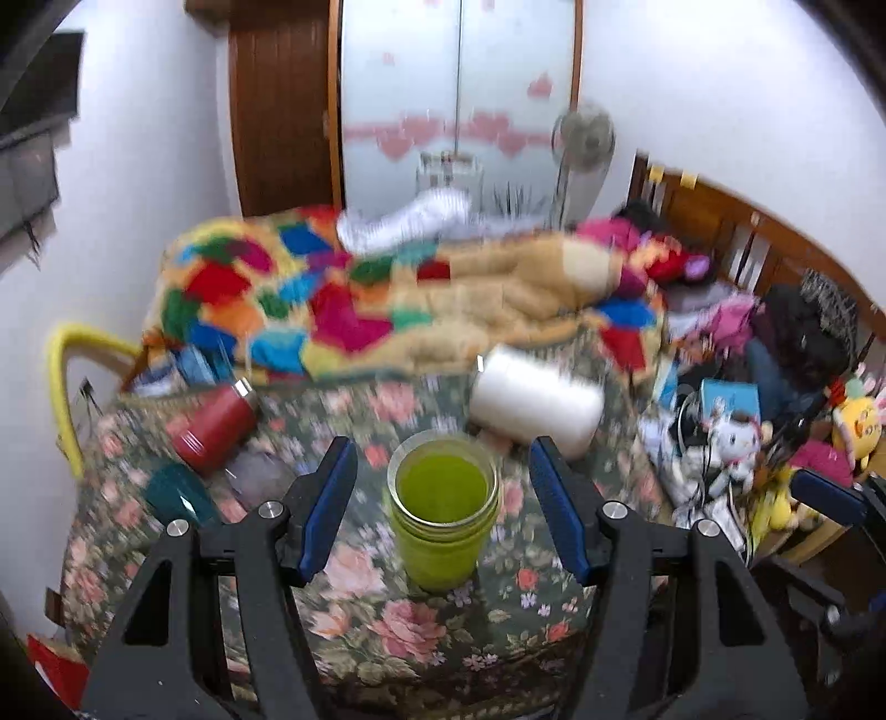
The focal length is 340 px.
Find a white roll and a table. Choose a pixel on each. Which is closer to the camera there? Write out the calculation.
White roll: pixel (535, 402), depth: about 32.7 cm
Table: pixel (355, 576), depth: about 25.8 cm
Comparison: 25.8 < 32.7
Closer: table
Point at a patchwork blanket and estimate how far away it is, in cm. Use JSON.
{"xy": [344, 294], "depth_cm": 71.6}
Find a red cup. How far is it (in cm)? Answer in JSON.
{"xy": [214, 424], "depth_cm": 31.8}
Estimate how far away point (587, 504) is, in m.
0.08
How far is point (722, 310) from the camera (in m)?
0.79
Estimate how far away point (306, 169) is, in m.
2.24
